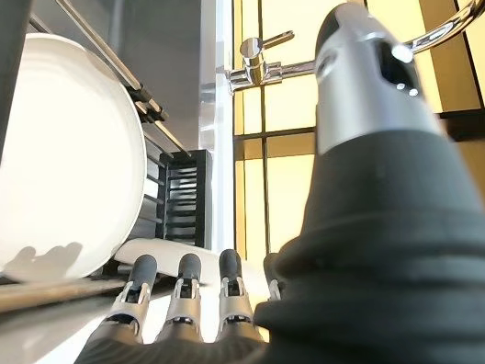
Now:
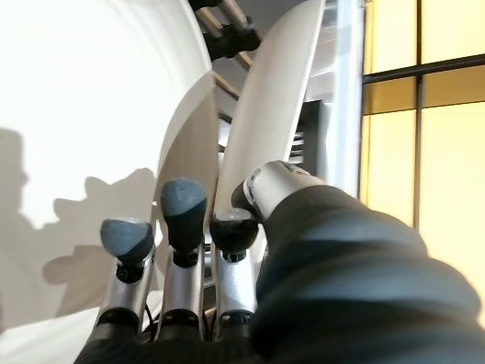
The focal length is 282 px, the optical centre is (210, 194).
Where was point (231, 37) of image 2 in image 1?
[151, 114]
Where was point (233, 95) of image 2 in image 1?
[152, 142]
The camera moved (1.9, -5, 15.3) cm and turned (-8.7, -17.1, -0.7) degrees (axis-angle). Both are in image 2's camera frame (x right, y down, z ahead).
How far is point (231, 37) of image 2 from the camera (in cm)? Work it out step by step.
In image 1: (151, 114)
Lens distortion: small
Without the rotation = (151, 114) rotated by (8.7, 17.1, 0.7) degrees = (237, 67)
Shift in y = 67 − 37 = 30 px
Pixels from centre = 67 − 194 = -127 px
Depth = (focal length × move down − pixels from centre × move ahead) ÷ shift = (282 × (-5) − (-127) × 15.3) ÷ 30 = (-1410 − (-1943.1)) ÷ 30 = 533.1 ÷ 30 = 17.8 cm
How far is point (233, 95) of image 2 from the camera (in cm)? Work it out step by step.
In image 1: (152, 142)
Lens distortion: small
Without the rotation = (152, 142) rotated by (8.7, 17.1, 0.7) degrees = (238, 97)
Shift in x = 238 − 233 = 5 px, too small to triangulate
Depth ≈ 26.1 cm
